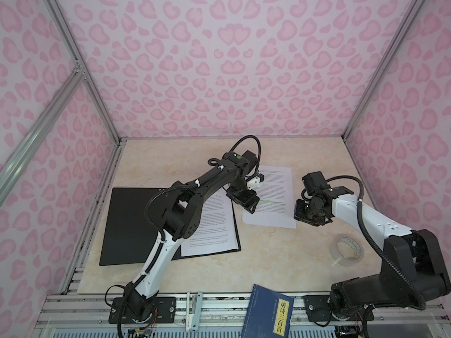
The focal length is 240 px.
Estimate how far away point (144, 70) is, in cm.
97.6
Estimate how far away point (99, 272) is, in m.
0.82
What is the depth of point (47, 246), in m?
0.79
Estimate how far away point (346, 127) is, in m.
1.22
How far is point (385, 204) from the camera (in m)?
1.01
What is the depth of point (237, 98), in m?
1.09
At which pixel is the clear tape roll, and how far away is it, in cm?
(341, 253), 82.2 cm
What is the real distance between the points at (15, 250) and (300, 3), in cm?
116.0
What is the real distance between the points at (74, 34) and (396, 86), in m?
1.22
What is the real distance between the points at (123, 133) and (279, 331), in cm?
106.8
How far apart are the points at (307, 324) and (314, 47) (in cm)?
95.4
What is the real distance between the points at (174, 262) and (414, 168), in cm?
91.8
